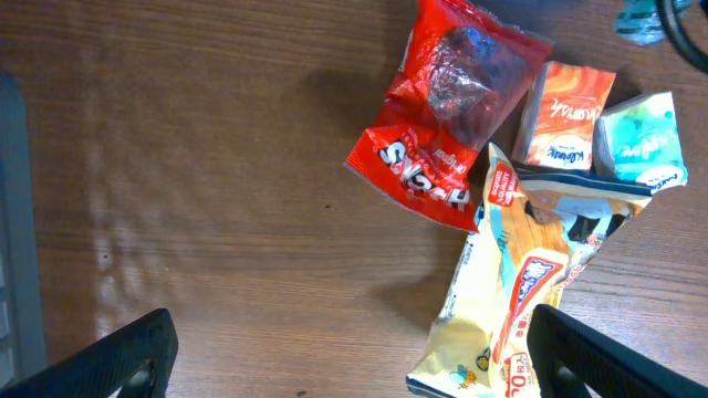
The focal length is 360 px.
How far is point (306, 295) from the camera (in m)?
0.310
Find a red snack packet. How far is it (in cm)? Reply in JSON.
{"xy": [472, 61], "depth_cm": 24.1}
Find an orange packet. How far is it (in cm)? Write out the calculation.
Position in the image: (571, 87)
Endpoints: (549, 166), (576, 67)
Span in the image = √((576 - 549)² + (166 - 67)²) = 103 px
Actual span ≈ 7.1 cm
Distance = focal length · actual span / span in the image = 360 · 7.1 / 103 = 24.8 cm
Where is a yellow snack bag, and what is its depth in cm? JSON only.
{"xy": [551, 211], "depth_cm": 24.1}
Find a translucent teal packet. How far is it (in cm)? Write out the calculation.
Position in the image: (637, 156)
Endpoints: (627, 102), (643, 183)
Span in the image = √((643 - 627)² + (183 - 102)²) = 83 px
Actual span ≈ 6.3 cm
Distance = focal length · actual span / span in the image = 360 · 6.3 / 83 = 27.3 cm
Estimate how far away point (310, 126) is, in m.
0.283
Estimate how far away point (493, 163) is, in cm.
25.2
